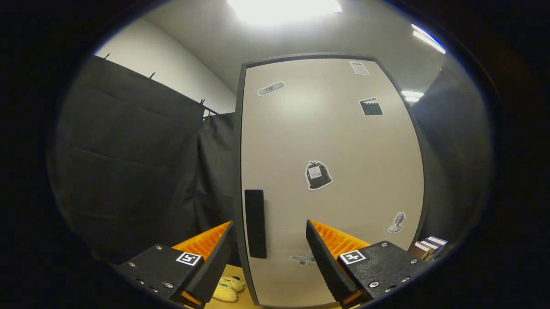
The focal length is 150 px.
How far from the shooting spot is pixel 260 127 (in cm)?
27.8

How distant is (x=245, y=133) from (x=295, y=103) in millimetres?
121

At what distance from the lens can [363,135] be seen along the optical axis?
226 mm

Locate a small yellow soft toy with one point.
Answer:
(226, 291)

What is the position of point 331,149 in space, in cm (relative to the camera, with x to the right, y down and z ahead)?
(9.7, -1.0, 23.7)

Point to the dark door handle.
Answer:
[254,223]

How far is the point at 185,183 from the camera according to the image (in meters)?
1.00

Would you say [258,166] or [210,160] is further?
[210,160]

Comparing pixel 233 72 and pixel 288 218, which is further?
pixel 233 72

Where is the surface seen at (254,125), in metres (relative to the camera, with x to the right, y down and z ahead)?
(-0.041, -0.066, 0.282)

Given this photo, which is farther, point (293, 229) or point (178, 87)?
point (178, 87)

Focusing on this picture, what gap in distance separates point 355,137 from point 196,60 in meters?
2.58

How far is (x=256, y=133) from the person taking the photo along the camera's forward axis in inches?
10.87

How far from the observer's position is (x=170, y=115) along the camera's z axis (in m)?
0.95

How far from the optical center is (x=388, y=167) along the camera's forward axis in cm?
20.1

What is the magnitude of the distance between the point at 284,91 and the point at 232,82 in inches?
112.59

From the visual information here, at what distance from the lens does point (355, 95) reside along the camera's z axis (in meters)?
0.24

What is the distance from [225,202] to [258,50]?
7.665ft

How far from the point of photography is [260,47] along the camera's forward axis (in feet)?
5.23
